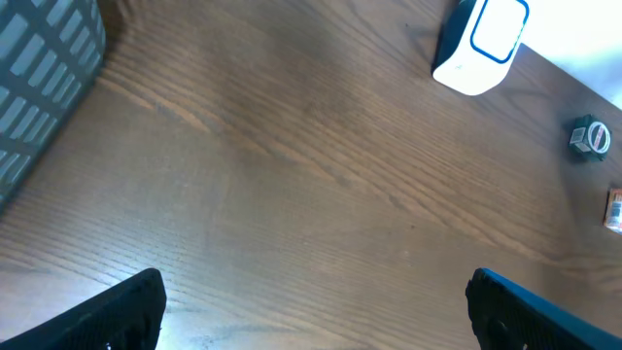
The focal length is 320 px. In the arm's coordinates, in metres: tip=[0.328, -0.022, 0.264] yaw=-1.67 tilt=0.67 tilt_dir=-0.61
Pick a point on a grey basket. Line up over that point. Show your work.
Grey basket: pixel (52, 34)
Where the gripper would land: (223, 231)
Offset right in the image ~ -0.124 m
Offset up in the image ~ 0.134 m
Image right, in the arm's axes = (cos(yaw), sin(yaw)) = (cos(-1.67), sin(-1.67)) = (-0.099, -0.995)
Image up, in the arm's axes = (-sin(yaw), cos(yaw)) = (0.995, -0.099)
Move = offset right * image right + offset up * image up = -0.124 * (-0.099, -0.995) + 0.134 * (0.995, -0.099) = (0.146, 0.110) m
Target = tip + move = (0.328, -0.022) + (0.146, 0.110) = (0.474, 0.088) m
Distance to move = sqrt(0.146**2 + 0.110**2) = 0.183 m
Lined up before the move (within 0.02 m)? 0.183 >= 0.02, so no
